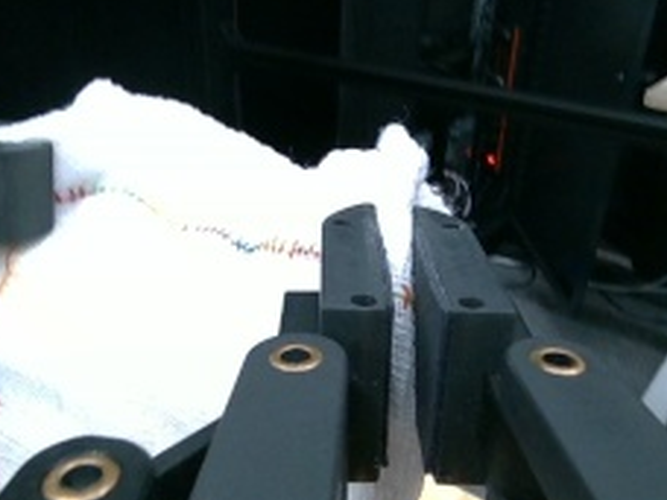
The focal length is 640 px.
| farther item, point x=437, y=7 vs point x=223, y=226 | Point x=437, y=7 |
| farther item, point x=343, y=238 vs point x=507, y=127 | Point x=507, y=127 |
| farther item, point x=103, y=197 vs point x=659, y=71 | Point x=659, y=71 |
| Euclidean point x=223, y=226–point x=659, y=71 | 1.78 meters |
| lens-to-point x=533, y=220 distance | 1.85 meters |
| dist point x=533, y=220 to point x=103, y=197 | 1.81 meters |
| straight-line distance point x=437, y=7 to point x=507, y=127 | 0.41 meters |
